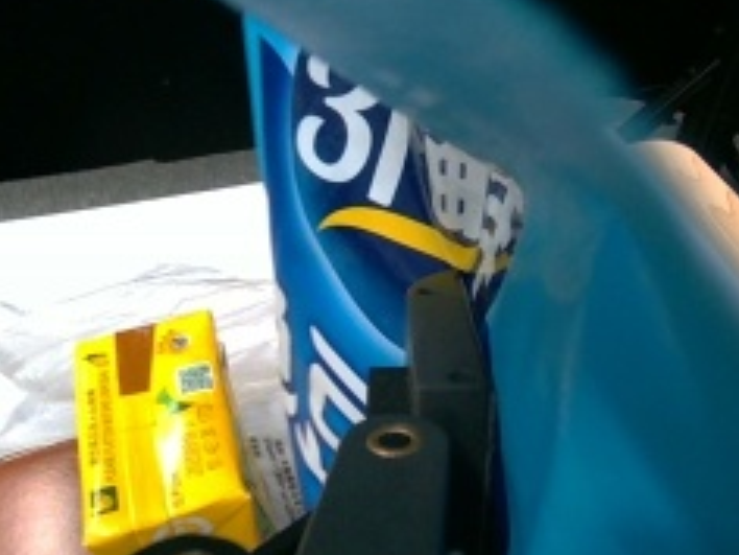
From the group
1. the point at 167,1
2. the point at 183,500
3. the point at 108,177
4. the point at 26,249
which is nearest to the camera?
the point at 183,500

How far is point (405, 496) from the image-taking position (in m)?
0.064

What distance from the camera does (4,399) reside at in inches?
10.10

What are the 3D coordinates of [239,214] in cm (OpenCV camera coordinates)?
(-7.5, -3.6, 40.2)

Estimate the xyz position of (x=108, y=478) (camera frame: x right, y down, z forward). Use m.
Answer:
(-0.065, 0.050, 0.174)

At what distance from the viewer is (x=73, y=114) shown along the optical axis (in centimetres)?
115.1

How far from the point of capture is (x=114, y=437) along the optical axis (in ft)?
0.594

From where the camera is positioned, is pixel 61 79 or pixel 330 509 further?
pixel 61 79

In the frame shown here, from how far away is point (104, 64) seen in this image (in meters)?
1.098

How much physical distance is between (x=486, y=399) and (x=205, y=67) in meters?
1.152

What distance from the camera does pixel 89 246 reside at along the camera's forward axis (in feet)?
1.260

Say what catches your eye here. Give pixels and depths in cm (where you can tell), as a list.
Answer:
- blue pouch [402, 214]
- yellow carton [158, 437]: 18.0 cm

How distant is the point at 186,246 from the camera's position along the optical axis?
384 millimetres

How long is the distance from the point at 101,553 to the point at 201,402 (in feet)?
0.140

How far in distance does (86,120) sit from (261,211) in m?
0.897

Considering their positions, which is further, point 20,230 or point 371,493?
point 20,230

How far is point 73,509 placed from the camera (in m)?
0.222
